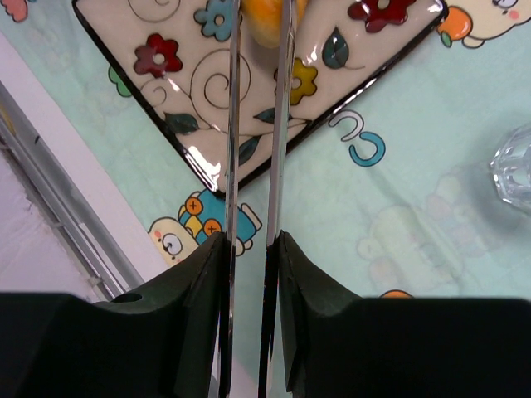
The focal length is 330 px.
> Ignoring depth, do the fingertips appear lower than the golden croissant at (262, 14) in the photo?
Yes.
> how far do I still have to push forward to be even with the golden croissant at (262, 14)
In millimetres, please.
Roughly 136 mm ahead of the tips.
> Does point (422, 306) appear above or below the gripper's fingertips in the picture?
In the picture, point (422, 306) is below the gripper's fingertips.
